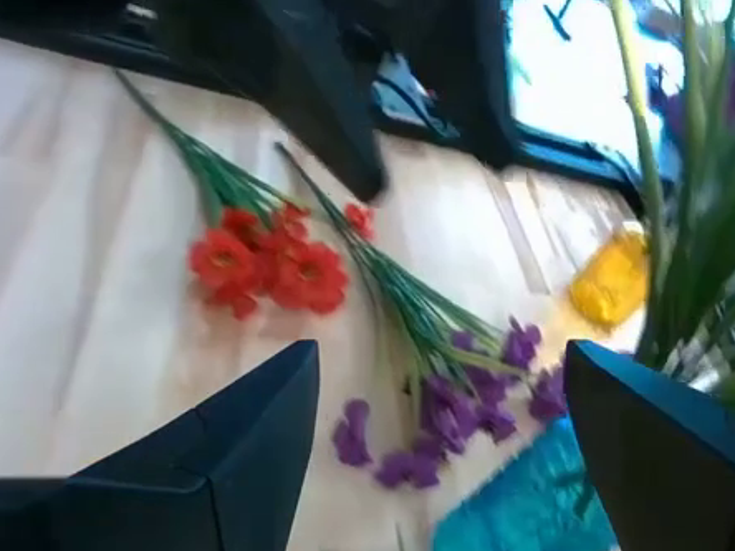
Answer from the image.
Camera-to-point at 35,442 range (mm)? Number only.
=> 270
Give me the range from the camera to the point at 325,457. Report lengths in mm. Number only.
=> 310
dist the point at 447,214 to the point at 396,335 (mm)? Number only.
=> 172
Checking: how far is the point at 605,482 from my camera right now (mm)? Number only.
=> 88
What depth does the camera see the point at 9,98 at (mm)? Number only.
=> 428
